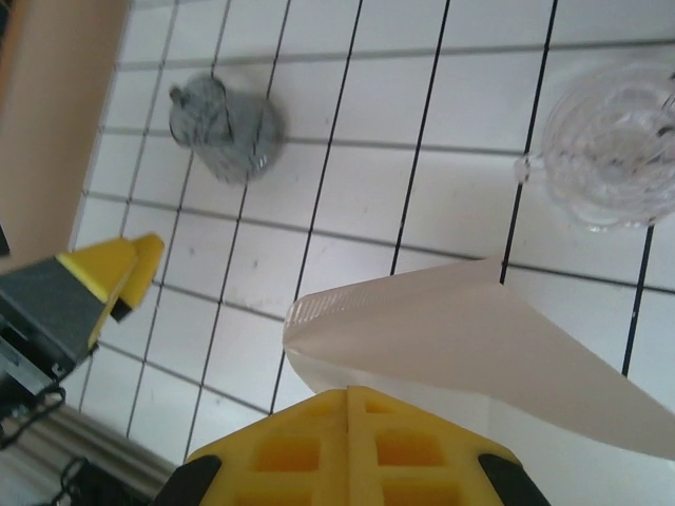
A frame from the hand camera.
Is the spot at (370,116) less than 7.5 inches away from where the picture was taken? no
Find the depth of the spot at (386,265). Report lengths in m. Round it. 0.41
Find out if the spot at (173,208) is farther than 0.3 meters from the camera yes
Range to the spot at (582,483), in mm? 309
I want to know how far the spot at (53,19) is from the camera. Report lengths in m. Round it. 0.62
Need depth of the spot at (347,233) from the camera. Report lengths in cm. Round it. 43
